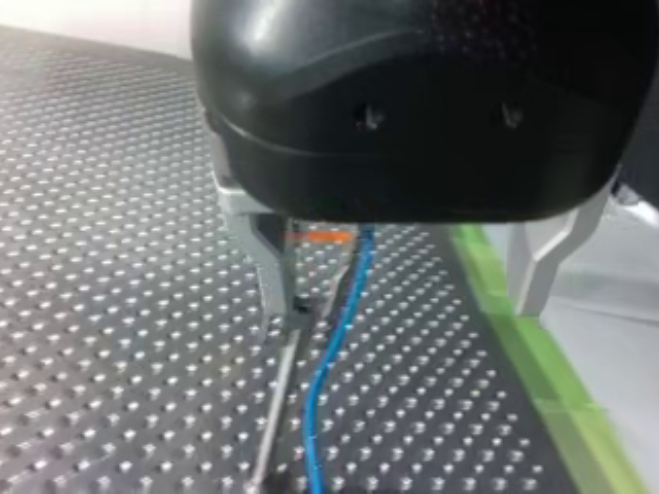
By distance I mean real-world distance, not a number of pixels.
(1) Give me the direct distance from the point at (101, 348) to the point at (64, 330).
Solution: about 2.8 cm
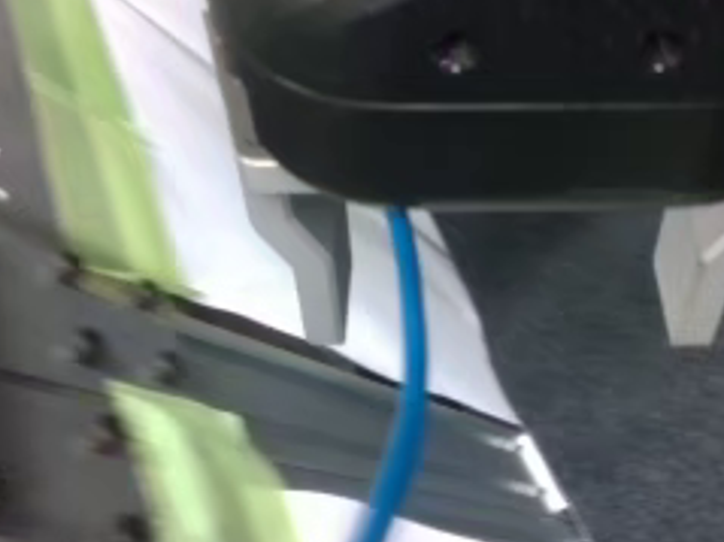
(2) Give me the direct distance from the point at (295, 343) to the point at (610, 364).
Solution: about 23.9 cm
